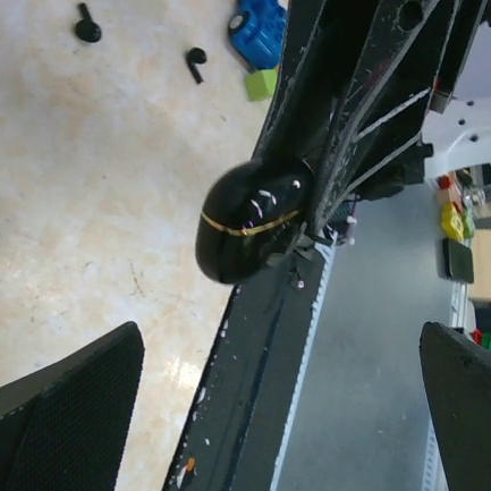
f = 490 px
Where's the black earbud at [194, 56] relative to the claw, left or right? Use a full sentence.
The lateral correction needed for the black earbud at [194, 56] is to the left.

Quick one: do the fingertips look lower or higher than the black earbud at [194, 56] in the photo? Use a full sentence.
In the photo, the fingertips appear lower than the black earbud at [194, 56].

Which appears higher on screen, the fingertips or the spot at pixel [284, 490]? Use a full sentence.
In the picture, the fingertips appear higher than the spot at pixel [284, 490].

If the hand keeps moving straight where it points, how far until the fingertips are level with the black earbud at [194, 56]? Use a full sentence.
Ignoring sideways offset, the black earbud at [194, 56] is ahead of the fingertips along the approach axis by 0.358 metres.

